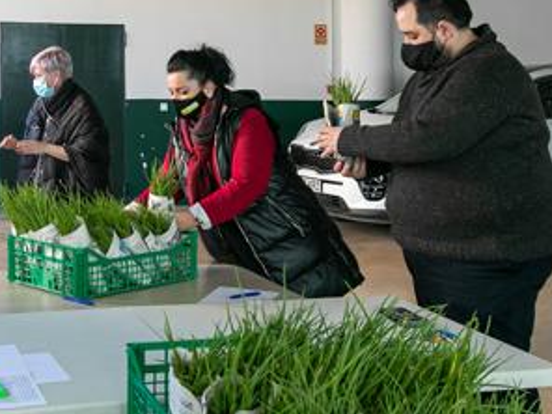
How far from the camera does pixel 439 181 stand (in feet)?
11.0

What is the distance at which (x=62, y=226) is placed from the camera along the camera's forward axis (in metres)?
3.55

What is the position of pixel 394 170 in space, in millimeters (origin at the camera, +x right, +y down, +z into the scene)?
(382, -118, 3556)

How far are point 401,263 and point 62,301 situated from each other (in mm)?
5604

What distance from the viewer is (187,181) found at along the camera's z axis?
4.13 metres

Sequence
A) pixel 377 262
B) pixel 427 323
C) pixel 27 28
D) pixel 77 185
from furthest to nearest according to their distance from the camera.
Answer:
1. pixel 27 28
2. pixel 377 262
3. pixel 77 185
4. pixel 427 323

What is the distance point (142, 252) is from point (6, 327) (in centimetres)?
87

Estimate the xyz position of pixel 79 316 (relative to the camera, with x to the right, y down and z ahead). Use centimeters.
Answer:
(-54, 30, 299)

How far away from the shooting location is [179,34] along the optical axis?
40.1ft

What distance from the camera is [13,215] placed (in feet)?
12.3

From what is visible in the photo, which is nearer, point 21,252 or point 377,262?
point 21,252

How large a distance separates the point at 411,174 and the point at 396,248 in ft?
20.1

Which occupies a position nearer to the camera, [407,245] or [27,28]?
[407,245]

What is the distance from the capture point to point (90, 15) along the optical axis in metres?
11.9

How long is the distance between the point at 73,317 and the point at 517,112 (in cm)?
143

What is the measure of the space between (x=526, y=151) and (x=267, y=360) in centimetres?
178

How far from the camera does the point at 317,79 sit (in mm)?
12895

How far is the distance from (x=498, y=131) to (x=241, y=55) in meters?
9.42

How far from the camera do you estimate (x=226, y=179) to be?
4019 millimetres

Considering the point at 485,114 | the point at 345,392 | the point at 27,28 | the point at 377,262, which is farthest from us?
the point at 27,28

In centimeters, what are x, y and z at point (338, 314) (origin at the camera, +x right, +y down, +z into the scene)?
(18, 30, 311)

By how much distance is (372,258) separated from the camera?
9041 mm

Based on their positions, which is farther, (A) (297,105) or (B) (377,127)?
(A) (297,105)
